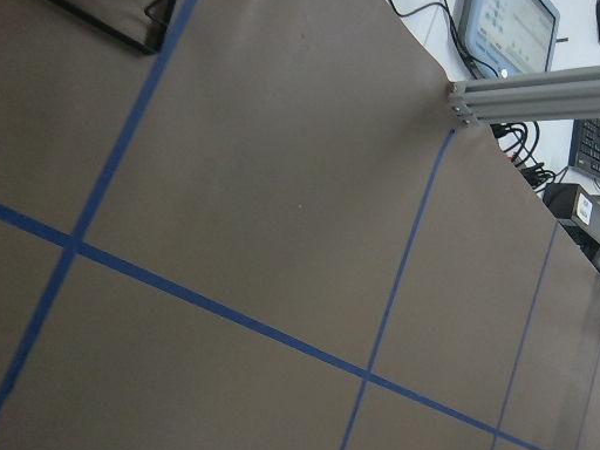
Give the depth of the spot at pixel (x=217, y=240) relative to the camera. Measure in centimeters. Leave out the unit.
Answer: 50.9
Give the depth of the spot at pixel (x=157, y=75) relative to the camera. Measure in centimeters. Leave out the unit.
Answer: 45.4
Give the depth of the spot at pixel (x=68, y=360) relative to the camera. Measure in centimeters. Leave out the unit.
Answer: 42.3
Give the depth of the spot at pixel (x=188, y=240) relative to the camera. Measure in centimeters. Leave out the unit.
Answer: 48.7
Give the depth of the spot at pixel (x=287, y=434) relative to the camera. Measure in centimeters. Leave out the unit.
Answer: 59.1
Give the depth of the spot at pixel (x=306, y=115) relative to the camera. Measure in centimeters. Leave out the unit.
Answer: 57.1
